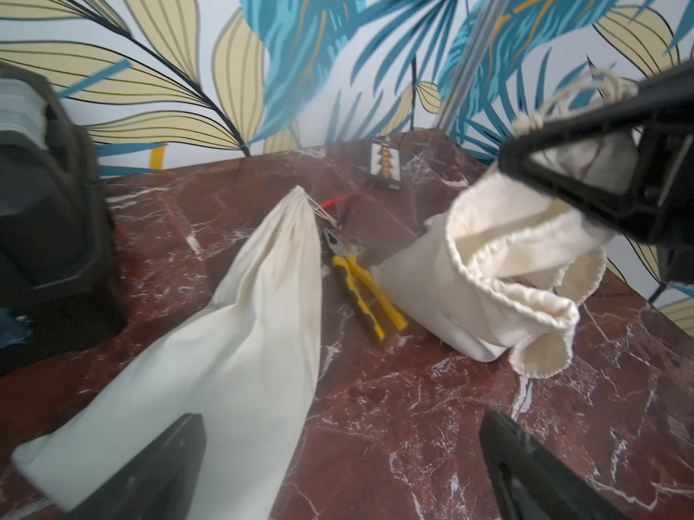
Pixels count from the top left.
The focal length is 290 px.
In this image, the depth of point 636,320 is roughly 49.0 centimetres.
The camera sees point 172,256 at a depth of 37.1 centimetres.
From where the picture was taken, point 331,259 is about 42.5 centimetres away.
